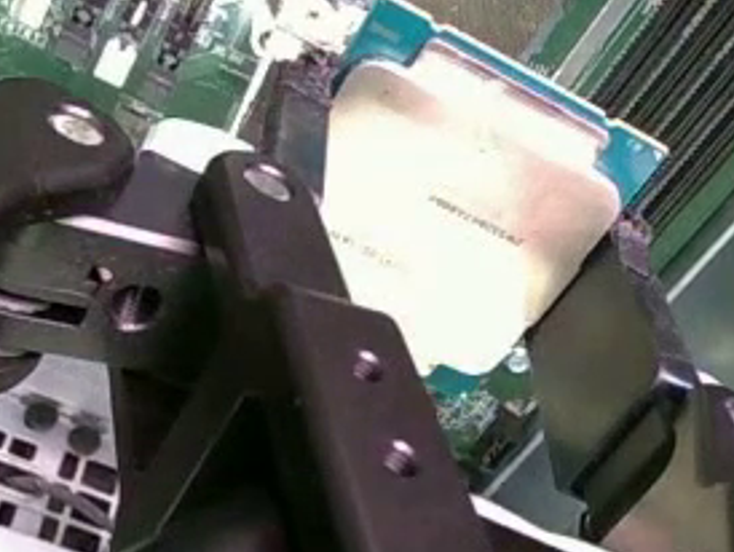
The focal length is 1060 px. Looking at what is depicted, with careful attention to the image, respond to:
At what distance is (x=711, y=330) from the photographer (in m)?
0.26

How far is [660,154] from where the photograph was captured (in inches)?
5.71

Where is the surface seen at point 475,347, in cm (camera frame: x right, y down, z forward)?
(1.6, 1.1, 16.0)

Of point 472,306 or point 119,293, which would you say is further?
point 472,306

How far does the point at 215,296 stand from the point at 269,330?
0.02m

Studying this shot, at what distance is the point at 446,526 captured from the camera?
0.07 metres

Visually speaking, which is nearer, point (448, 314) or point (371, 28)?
point (371, 28)

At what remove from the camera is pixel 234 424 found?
0.09 meters

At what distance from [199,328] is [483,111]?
52mm

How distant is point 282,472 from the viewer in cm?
8.0

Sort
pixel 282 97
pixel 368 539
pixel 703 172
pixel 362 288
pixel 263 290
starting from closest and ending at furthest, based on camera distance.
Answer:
1. pixel 368 539
2. pixel 263 290
3. pixel 282 97
4. pixel 362 288
5. pixel 703 172

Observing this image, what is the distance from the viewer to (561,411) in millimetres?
144

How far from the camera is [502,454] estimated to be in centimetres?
31.8

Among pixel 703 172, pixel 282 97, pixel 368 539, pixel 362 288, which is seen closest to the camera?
pixel 368 539

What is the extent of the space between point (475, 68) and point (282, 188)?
3.9 centimetres

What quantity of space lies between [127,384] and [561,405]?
62 mm

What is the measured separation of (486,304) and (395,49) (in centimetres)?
4.1

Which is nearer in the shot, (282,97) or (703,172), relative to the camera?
(282,97)

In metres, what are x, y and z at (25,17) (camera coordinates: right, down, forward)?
(-0.071, -0.054, 0.220)

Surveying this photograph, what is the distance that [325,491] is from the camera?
7.4 centimetres

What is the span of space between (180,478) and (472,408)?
0.22 meters

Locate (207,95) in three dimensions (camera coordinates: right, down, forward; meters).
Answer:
(-0.038, -0.043, 0.253)

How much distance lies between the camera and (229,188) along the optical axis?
4.22 inches
